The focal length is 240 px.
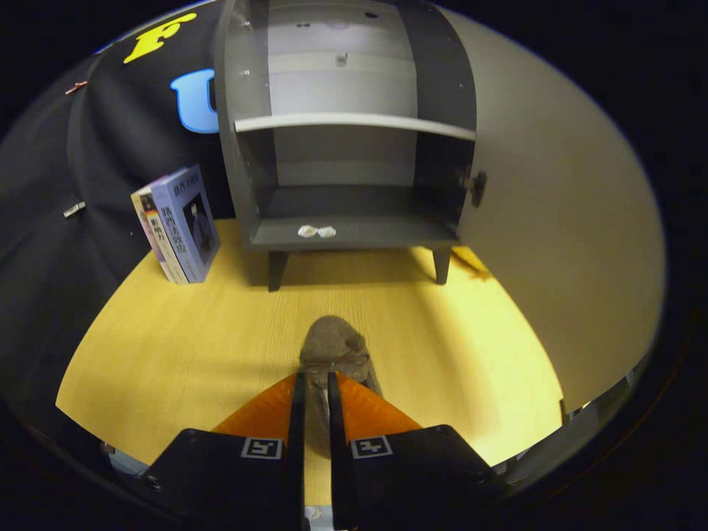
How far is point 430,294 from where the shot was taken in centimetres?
42.8

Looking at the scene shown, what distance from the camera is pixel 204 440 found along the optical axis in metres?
0.051

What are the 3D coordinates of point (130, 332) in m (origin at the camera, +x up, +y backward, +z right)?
(-0.141, -0.288, -0.411)

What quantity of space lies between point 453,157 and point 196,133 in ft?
2.032

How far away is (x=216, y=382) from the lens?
255 millimetres

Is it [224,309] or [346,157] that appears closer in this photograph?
[224,309]

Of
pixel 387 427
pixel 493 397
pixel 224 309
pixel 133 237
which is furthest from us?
pixel 133 237

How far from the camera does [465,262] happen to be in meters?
0.515

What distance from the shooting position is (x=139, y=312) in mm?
331

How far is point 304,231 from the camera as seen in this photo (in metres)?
0.354

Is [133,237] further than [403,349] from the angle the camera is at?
Yes

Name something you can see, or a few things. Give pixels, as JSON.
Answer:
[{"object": "shoe", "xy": [332, 345]}]

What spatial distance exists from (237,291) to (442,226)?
0.394m

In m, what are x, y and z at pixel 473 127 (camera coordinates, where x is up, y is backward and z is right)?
(0.242, -0.282, 0.195)

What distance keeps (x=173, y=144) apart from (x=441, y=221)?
0.711m

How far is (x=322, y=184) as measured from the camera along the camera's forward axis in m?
0.566

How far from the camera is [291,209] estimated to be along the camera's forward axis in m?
0.427

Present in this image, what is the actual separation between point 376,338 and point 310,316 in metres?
0.112
